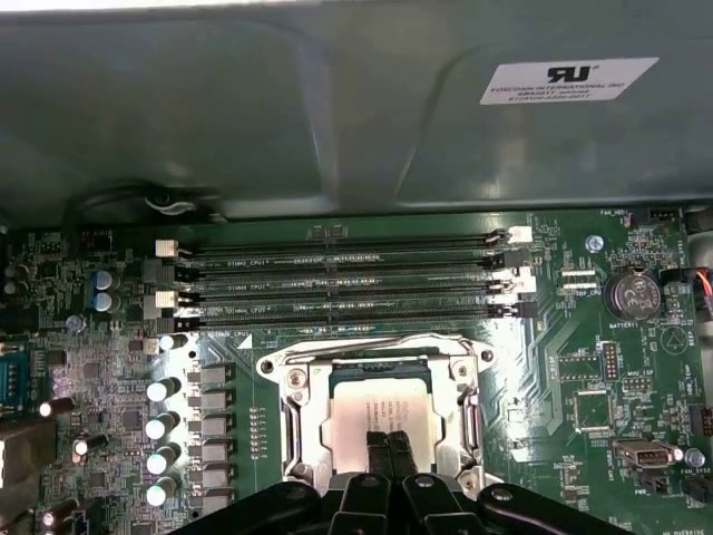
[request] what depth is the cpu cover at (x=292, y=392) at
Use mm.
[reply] 182 millimeters
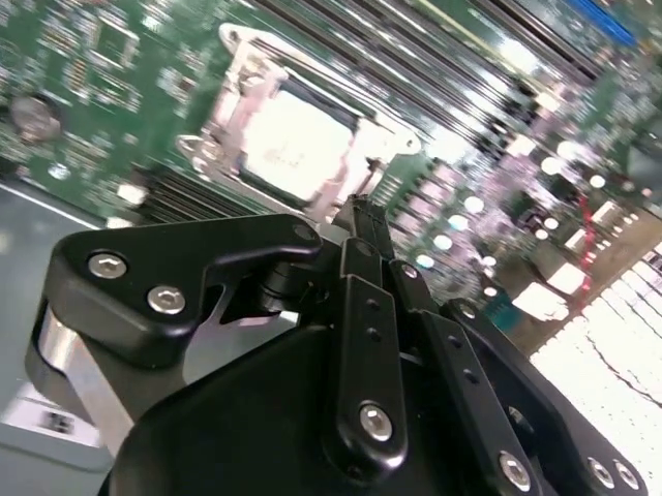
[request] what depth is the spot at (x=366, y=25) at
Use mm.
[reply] 173 millimeters
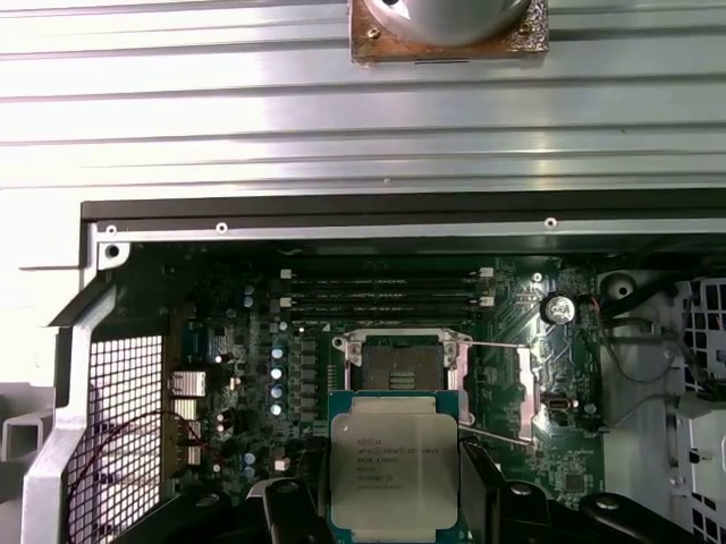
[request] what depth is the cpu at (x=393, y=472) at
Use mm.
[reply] 149 millimeters
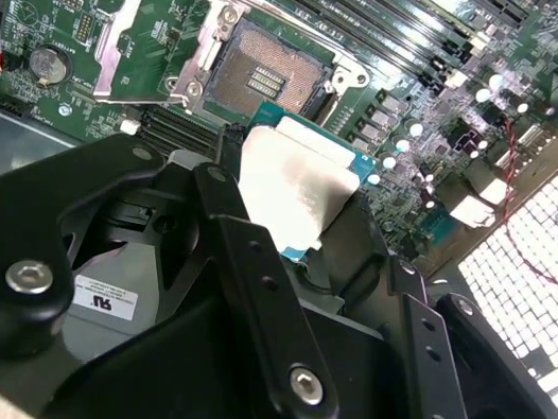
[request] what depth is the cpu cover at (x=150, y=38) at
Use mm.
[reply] 227 millimeters
